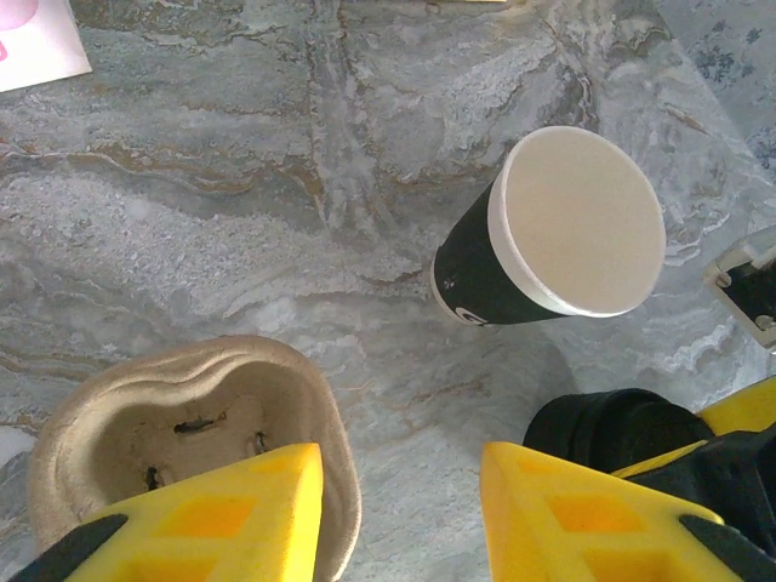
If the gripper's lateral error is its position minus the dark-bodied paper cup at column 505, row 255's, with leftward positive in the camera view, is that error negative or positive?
positive
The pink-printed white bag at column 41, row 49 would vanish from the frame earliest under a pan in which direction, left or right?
right
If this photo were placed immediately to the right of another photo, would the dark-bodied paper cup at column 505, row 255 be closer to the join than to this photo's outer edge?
no
